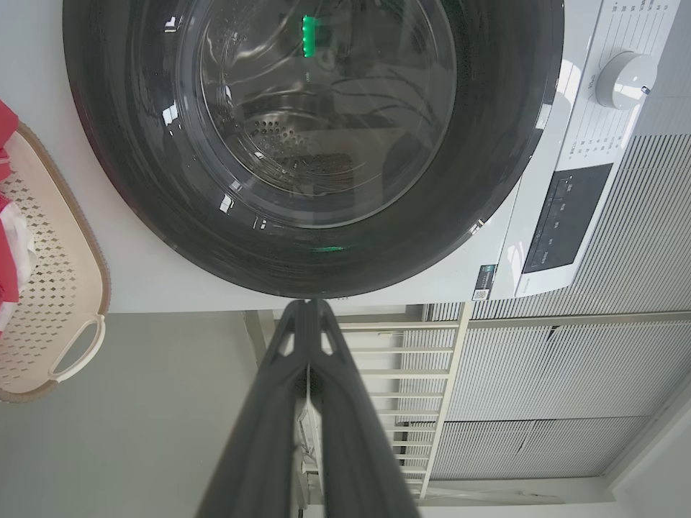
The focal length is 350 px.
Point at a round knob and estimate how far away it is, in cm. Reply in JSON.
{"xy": [631, 70], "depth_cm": 33.9}
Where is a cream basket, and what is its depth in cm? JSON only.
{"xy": [16, 373], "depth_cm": 40.8}
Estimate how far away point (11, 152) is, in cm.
39.9
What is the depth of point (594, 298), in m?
1.701
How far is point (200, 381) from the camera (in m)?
1.173
